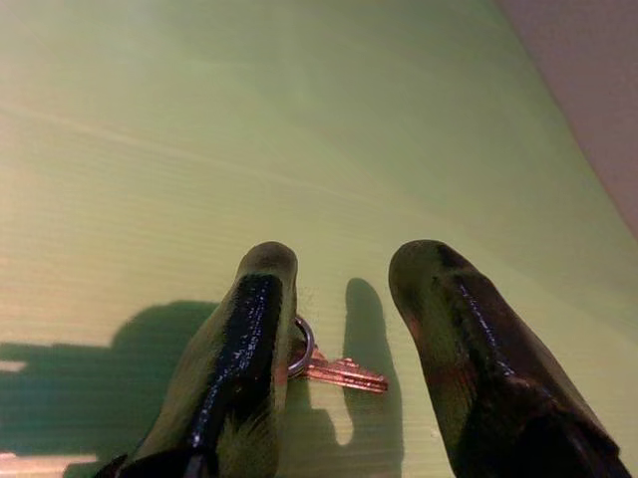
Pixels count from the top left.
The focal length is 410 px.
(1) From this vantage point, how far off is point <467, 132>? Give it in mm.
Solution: 234 mm
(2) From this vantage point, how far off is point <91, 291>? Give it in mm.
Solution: 98 mm
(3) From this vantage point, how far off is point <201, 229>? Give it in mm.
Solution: 120 mm
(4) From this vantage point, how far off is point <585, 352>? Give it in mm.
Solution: 174 mm
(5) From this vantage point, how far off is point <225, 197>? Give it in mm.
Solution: 131 mm
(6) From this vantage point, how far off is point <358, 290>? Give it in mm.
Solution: 134 mm
